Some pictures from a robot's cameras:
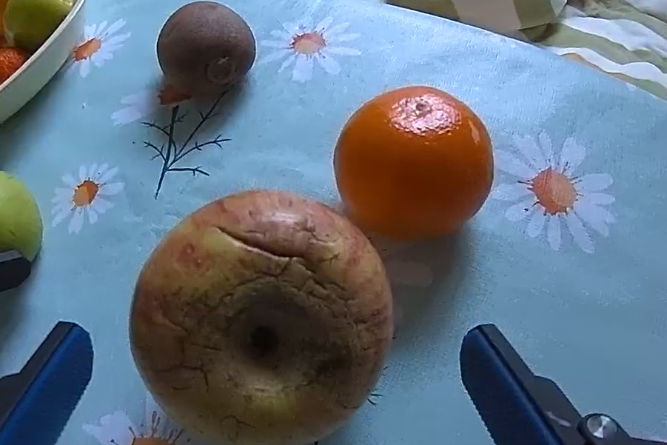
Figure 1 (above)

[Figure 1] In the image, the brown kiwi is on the left.
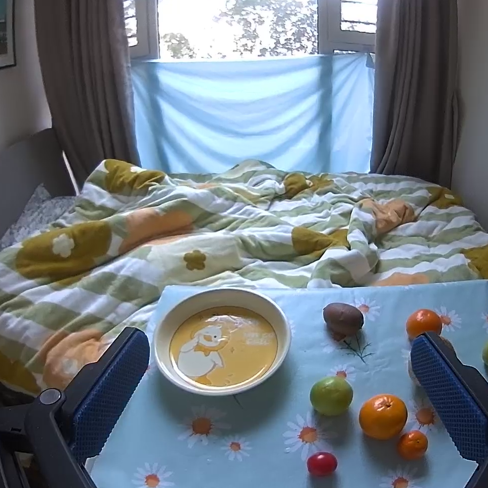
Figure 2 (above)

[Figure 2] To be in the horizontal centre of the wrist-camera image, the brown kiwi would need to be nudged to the left.
